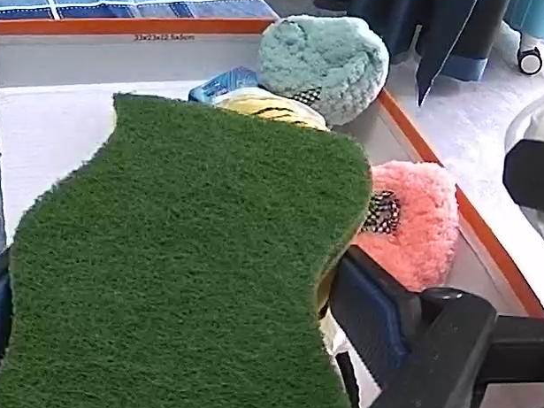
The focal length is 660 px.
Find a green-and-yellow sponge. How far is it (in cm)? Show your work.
Location: (165, 273)
Edge pixels: (10, 267), (315, 294)
Size in the image = √((315 − 10)² + (294 − 267)²) = 306 px
Actual size ≈ 5.8 cm
Distance = focal length × actual size ÷ size in the image = 660 × 5.8 ÷ 306 = 12.5 cm
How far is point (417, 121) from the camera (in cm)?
112.7
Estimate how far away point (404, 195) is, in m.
0.31
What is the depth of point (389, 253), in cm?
30.3
